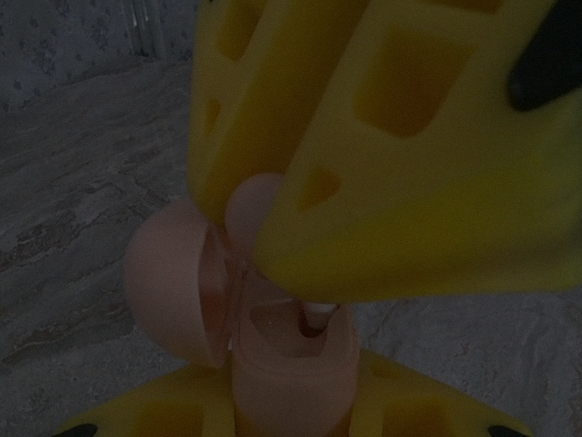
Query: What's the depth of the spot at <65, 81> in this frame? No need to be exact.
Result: 26 inches
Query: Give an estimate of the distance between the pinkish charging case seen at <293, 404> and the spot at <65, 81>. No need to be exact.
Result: 28 inches
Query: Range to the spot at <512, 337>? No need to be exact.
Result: 11 inches
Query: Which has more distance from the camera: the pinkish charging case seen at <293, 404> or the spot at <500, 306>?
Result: the spot at <500, 306>
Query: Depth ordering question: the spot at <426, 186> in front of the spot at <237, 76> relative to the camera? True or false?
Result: true
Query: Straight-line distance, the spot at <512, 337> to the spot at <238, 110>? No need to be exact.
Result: 11 inches
